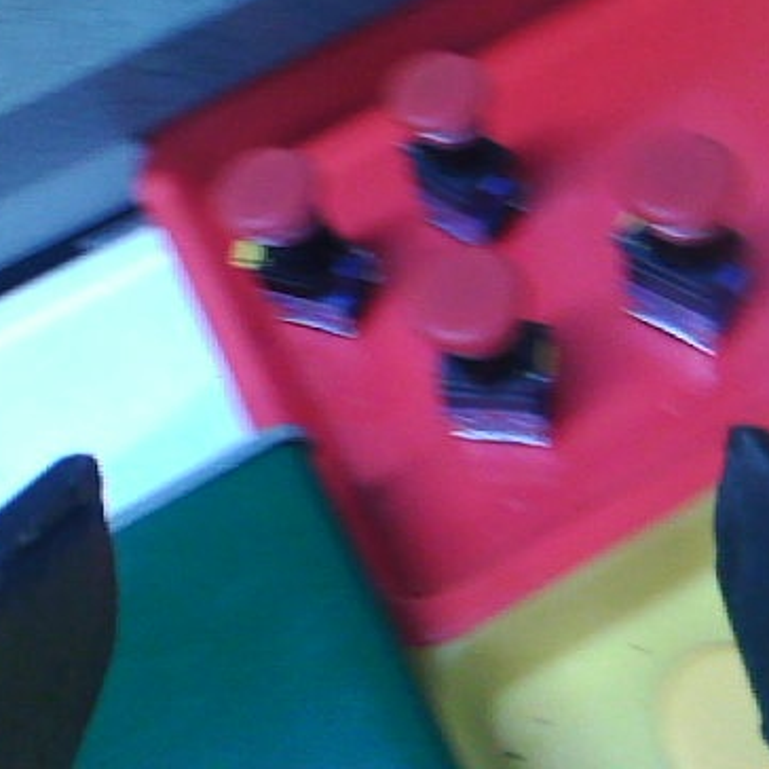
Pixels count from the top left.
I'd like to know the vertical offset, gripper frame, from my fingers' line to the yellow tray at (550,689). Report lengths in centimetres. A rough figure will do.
According to the wrist camera, the yellow tray at (550,689) sits relative to the claw's center line at 17 centimetres down.
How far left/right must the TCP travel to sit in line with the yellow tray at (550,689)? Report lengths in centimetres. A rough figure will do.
Relative to the jaws, the side-to-side position of the yellow tray at (550,689) is 4 centimetres right.
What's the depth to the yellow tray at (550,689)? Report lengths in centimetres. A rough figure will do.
The estimated depth of the yellow tray at (550,689) from the camera is 32 centimetres.
